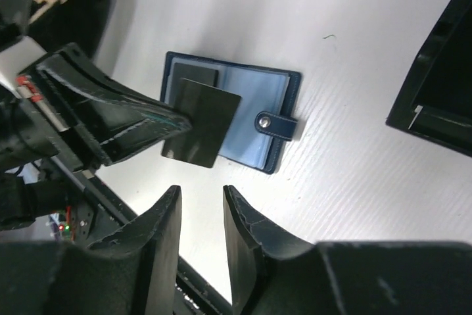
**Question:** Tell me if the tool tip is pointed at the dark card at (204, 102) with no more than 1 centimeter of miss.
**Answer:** no

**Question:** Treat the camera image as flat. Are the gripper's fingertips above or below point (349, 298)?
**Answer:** The gripper's fingertips appear above point (349, 298) in the camera image.

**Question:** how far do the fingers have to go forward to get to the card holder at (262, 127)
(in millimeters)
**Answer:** Approximately 109 millimeters.

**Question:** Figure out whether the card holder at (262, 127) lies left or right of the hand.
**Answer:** That's right.

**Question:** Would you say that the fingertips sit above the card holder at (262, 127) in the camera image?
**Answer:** No.

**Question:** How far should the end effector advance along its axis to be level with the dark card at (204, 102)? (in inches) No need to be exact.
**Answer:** 4 inches in the pointing direction.

